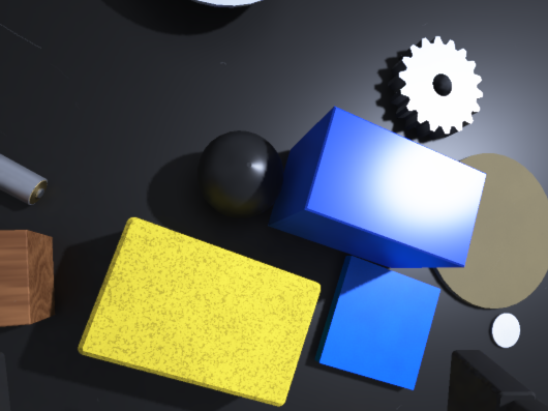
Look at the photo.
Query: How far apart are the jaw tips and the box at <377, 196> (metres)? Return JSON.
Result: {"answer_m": 0.109}
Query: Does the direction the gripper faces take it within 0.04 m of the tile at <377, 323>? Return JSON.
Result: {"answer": false}
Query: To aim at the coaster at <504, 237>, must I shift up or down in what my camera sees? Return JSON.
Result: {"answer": "up"}
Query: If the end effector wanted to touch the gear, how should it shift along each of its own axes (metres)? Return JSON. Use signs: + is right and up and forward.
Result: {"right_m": 0.119, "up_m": 0.115, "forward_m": 0.171}
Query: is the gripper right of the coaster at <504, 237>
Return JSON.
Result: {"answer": false}
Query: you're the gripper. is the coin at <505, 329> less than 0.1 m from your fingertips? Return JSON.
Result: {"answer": false}
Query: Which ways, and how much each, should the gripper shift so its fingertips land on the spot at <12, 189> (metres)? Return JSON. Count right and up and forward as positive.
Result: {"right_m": -0.107, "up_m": 0.050, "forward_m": 0.095}
